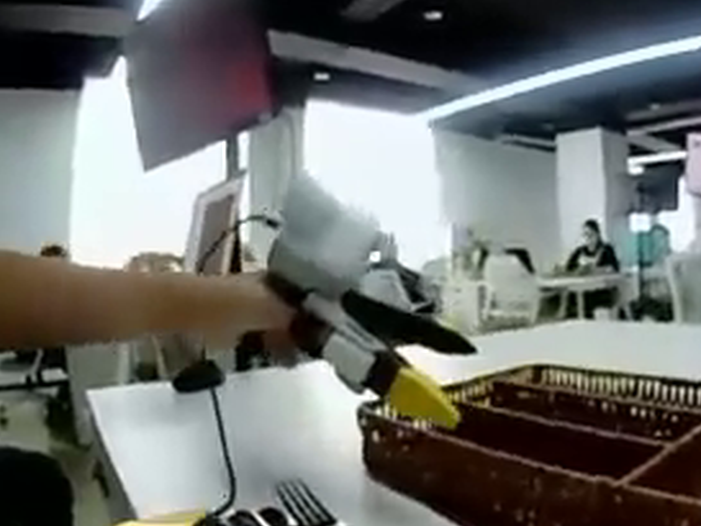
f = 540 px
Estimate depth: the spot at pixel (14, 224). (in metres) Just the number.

3.70

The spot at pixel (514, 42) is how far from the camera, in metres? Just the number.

4.11

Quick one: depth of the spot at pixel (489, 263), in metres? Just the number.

3.96

